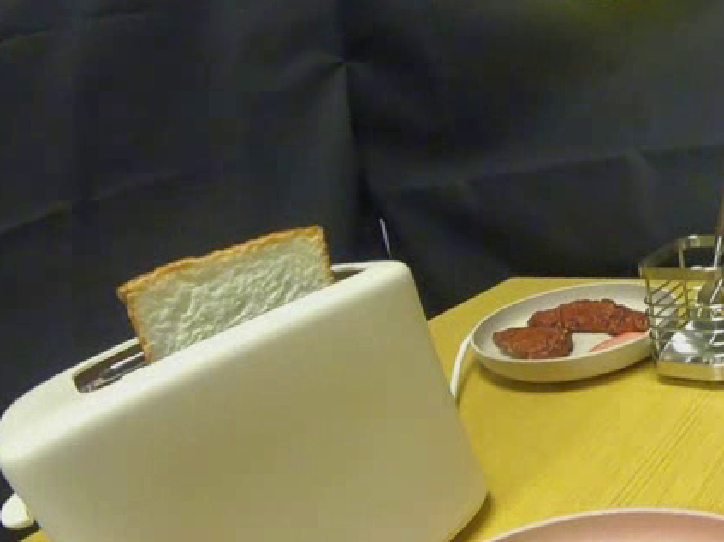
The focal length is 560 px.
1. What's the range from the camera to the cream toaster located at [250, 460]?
approx. 21.0 cm
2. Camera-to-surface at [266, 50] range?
approx. 107.6 cm
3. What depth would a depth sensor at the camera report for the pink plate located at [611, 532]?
approx. 20.3 cm
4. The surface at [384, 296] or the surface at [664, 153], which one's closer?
the surface at [384, 296]
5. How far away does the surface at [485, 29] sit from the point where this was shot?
approx. 85.6 cm
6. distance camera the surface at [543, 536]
approx. 21.3 cm
